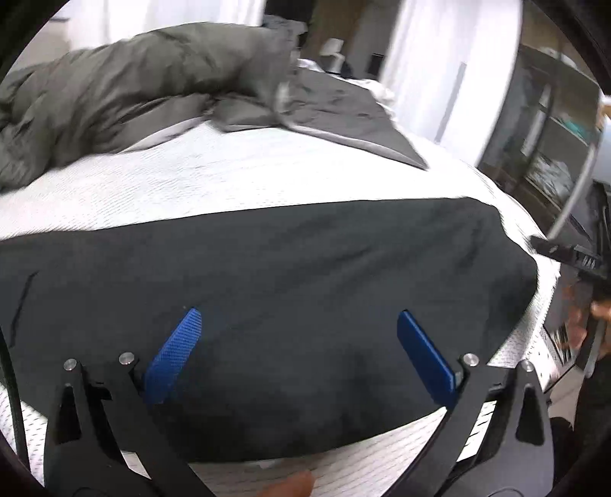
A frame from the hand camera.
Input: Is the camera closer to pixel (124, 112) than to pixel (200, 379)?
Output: no
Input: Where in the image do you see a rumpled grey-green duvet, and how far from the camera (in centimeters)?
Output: (126, 92), 32.8cm
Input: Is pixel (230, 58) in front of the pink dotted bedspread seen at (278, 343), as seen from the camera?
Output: not in view
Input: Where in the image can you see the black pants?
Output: (290, 275)
